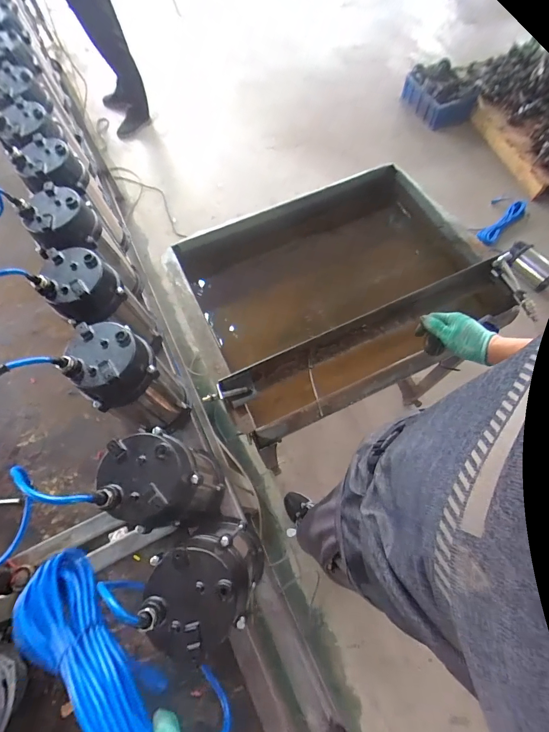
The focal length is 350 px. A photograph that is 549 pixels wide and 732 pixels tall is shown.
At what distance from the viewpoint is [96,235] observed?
673 mm

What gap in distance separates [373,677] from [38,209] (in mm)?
1647

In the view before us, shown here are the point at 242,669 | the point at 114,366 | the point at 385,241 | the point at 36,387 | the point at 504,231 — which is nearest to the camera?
the point at 114,366

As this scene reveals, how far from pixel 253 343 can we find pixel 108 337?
47.8cm

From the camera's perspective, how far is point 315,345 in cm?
76.3

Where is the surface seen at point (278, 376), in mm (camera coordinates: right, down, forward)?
(9, 22, 762)

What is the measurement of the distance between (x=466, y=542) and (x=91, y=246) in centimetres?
73.2

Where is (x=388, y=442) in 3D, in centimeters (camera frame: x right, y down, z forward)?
(16.3, 11.0, 49.7)

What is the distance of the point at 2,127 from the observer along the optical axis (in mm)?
730

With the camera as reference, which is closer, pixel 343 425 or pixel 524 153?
pixel 343 425

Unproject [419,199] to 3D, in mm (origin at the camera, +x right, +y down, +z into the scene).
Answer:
(407, -466, 969)

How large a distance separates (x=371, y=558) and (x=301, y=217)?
87.8cm

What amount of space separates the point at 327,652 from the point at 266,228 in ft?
4.561

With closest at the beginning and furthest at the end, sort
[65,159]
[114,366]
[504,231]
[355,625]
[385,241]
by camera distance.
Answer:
[114,366] < [65,159] < [385,241] < [355,625] < [504,231]

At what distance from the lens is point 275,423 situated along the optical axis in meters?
0.728

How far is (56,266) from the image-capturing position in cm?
58.4

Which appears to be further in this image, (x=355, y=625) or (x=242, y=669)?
(x=355, y=625)

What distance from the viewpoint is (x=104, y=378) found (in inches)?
19.49

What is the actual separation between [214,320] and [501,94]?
219.6cm

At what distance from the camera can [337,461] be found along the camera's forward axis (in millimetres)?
1419

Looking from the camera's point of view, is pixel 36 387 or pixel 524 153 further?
pixel 524 153

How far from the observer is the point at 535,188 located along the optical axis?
1.805 meters

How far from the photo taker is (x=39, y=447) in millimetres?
723
